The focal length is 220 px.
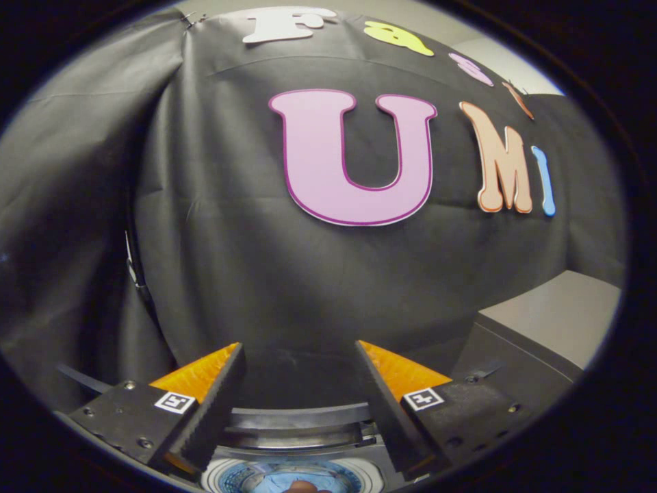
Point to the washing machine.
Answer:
(300, 428)

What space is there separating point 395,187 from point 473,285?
0.314m

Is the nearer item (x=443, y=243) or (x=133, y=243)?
(x=133, y=243)

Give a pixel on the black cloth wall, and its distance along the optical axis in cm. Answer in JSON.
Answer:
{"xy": [272, 274], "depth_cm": 37.4}

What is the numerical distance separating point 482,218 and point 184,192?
0.589 meters

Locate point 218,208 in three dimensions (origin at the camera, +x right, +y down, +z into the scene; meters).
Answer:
(-0.186, -0.077, 0.347)

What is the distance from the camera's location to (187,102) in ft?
0.881

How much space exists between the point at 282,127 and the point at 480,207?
40.5cm

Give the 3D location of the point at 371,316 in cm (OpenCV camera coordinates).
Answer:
(8.6, 15.3, 40.6)

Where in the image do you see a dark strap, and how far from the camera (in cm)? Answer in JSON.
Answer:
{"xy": [135, 267], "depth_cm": 28.1}

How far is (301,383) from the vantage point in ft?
1.341

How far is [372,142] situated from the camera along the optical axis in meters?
0.349

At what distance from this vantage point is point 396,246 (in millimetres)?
392

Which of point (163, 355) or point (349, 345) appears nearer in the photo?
point (163, 355)

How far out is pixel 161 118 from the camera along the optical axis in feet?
0.820

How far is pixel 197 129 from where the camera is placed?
299 millimetres

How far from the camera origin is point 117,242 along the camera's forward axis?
24.4cm

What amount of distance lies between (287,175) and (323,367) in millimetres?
436

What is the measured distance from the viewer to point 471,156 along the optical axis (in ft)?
1.208
